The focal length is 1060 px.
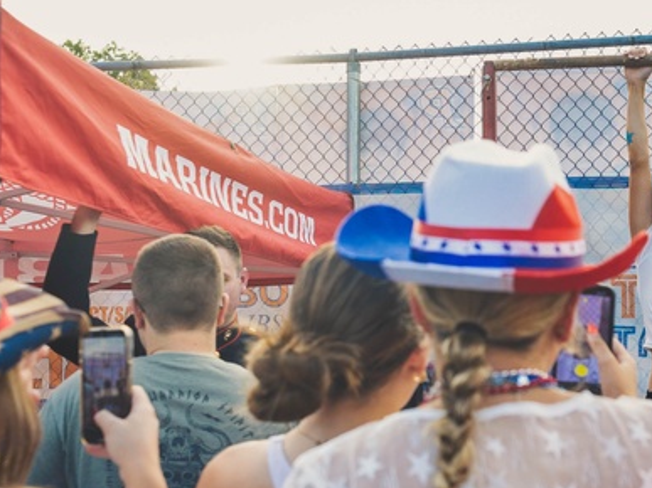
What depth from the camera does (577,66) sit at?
15.8 feet

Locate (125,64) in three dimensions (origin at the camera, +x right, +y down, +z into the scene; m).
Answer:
(-1.11, -1.01, 6.45)

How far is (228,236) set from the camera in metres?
4.19

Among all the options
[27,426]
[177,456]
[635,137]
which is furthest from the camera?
[635,137]

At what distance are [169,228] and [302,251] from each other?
123cm

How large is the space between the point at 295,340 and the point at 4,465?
499mm

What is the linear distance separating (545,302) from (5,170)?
7.41ft

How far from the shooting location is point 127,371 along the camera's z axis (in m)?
1.83

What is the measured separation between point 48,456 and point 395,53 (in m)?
3.54

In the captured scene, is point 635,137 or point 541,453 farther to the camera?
point 635,137

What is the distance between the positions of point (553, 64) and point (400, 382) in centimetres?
334

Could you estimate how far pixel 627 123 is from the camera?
478cm

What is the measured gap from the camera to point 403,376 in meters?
1.85

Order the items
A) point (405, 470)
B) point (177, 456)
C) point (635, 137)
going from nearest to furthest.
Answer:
point (405, 470) < point (177, 456) < point (635, 137)

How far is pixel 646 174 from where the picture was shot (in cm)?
462

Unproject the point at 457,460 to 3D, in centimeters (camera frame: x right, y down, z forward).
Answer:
(16, 26, 124)

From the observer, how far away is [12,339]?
1.61m

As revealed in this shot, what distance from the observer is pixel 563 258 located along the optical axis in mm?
1425

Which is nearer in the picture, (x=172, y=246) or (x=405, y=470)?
(x=405, y=470)

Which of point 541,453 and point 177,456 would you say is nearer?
point 541,453

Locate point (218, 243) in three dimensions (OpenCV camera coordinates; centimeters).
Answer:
(-39, 0, 410)

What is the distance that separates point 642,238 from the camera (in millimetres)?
1611

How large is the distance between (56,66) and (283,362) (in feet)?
7.19
